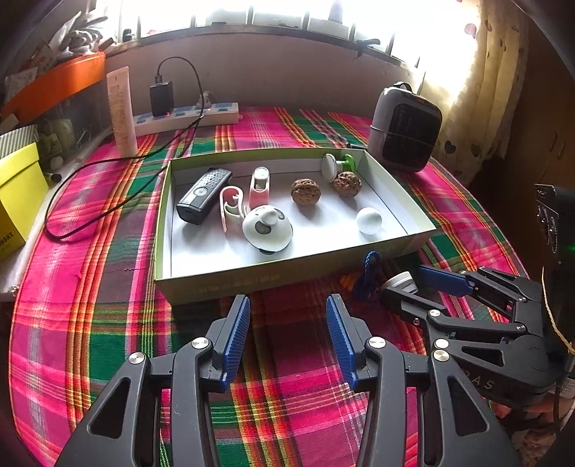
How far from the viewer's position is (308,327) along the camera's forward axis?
14.6 cm

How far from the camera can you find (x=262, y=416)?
0.340 feet

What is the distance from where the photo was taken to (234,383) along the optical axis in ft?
0.377

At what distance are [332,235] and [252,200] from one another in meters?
0.081

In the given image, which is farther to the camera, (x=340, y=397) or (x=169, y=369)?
(x=340, y=397)

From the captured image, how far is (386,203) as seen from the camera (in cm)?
24.5

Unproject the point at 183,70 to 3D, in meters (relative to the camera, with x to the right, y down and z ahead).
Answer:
(-0.245, -0.409, 0.359)

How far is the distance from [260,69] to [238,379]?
590mm

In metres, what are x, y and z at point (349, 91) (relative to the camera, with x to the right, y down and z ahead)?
(0.175, -0.432, 0.503)

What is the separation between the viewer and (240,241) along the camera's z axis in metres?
0.183

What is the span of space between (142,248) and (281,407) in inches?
6.60

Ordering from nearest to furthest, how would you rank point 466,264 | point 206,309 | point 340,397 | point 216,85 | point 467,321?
point 467,321 < point 340,397 < point 206,309 < point 466,264 < point 216,85

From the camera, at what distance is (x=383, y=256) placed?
0.594 ft

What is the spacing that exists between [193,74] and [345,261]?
1.764 ft

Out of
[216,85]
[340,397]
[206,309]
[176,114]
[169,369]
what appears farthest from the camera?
[216,85]

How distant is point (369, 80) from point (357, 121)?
0.179m

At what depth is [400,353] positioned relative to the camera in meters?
0.067

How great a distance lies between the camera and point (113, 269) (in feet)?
0.485

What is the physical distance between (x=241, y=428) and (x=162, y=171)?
0.917 feet

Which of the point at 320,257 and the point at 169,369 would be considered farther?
the point at 320,257

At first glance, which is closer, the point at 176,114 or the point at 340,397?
the point at 340,397

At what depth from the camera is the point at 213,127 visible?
0.340 metres

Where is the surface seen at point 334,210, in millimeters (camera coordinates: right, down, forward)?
(49, -35, 226)
